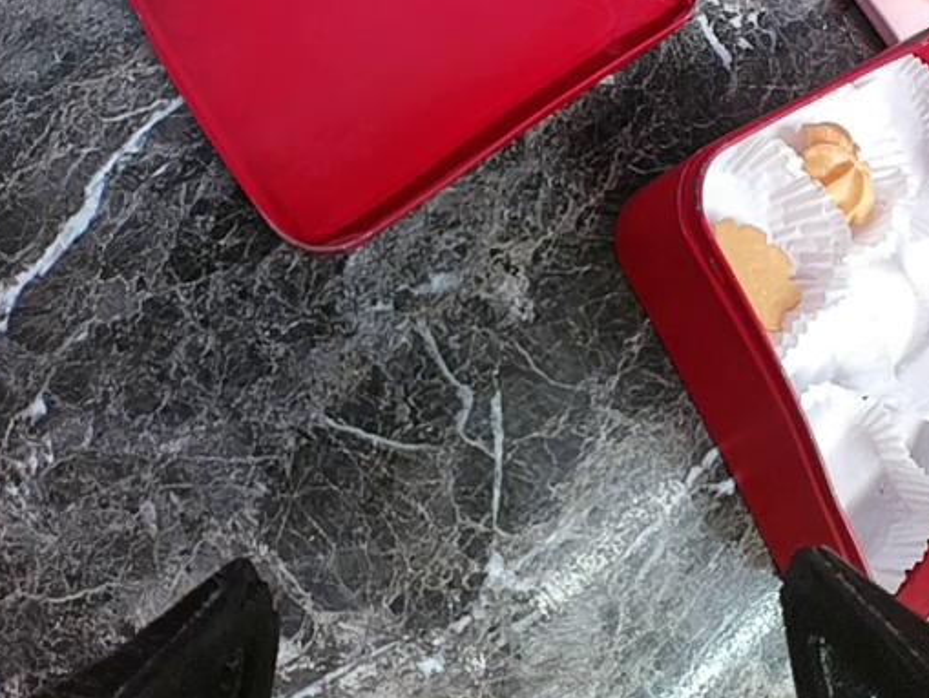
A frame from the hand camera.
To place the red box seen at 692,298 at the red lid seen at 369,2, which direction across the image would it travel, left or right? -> left
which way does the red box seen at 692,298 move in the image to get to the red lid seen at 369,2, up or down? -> up
